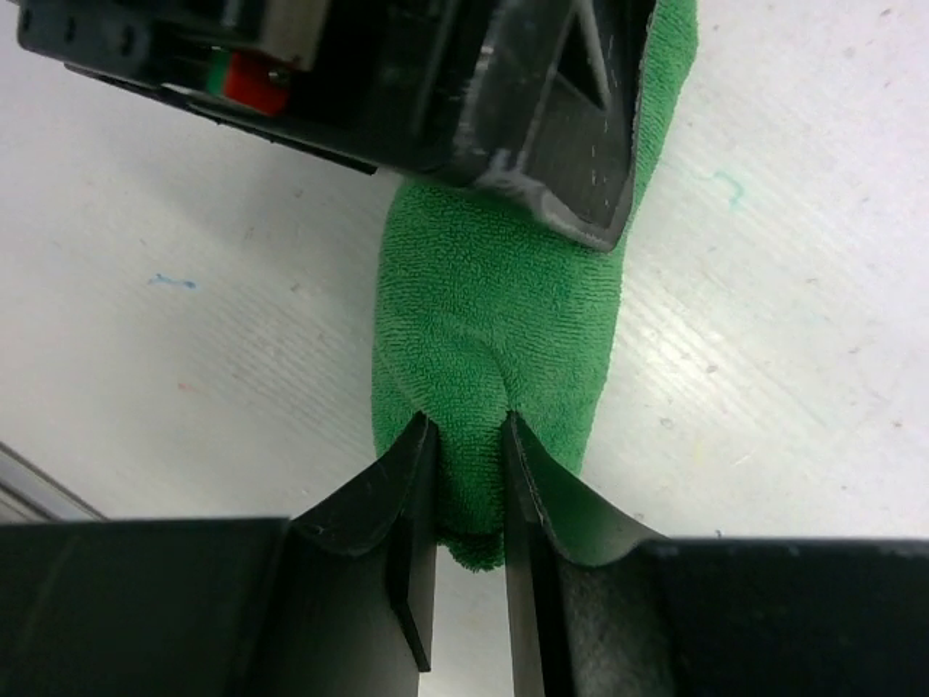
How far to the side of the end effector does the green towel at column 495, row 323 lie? I'd say 0.6 cm to the right.
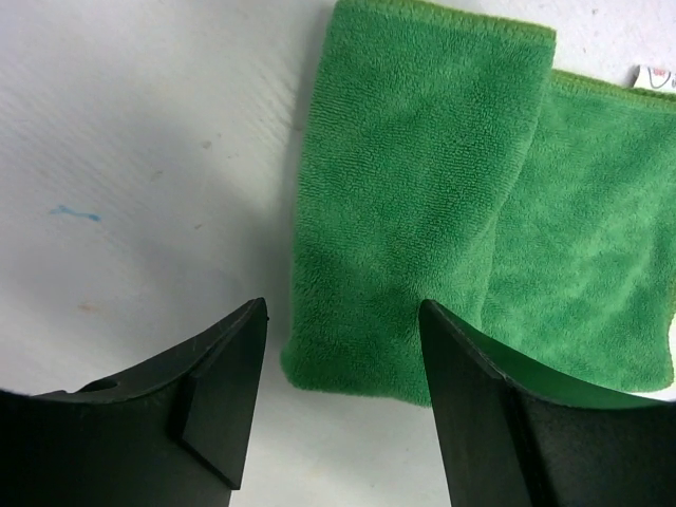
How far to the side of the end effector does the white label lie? I'd say 15.4 cm to the right.
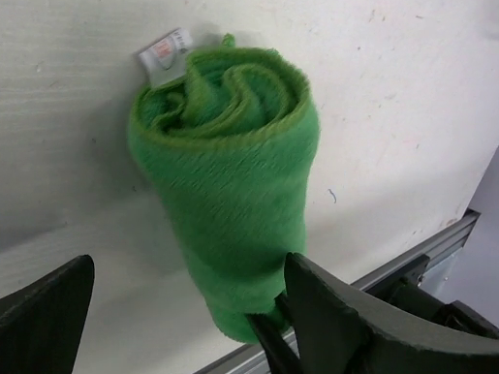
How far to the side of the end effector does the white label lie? I'd say 1.2 cm to the left.
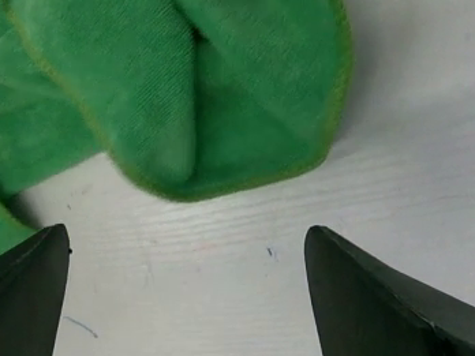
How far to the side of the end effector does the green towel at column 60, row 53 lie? I'd say 5.1 cm to the left.
